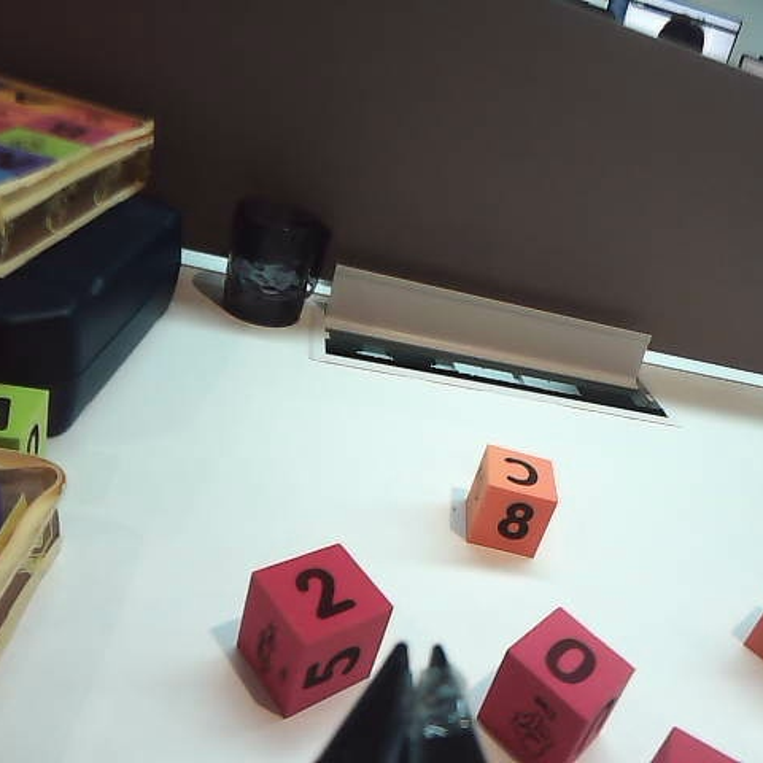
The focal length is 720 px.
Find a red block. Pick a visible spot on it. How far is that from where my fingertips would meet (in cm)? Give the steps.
Where the fingertips would meet: pixel (416, 672), depth ≈ 9.5 cm
Red block: pixel (317, 612), depth ≈ 34.1 cm
Ahead = object depth − fingertip depth = 34.1 − 9.5 = 24.6 cm
Right of the fingertips ≈ -7.1 cm
Down from the fingertips ≈ 7.0 cm
Distance = √(ahead² + right² + down²) = √(24.6² + (-7.1)² + 7.0²) = 26.5 cm
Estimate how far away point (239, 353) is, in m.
0.632
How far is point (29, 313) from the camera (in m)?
0.418
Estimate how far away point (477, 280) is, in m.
0.807
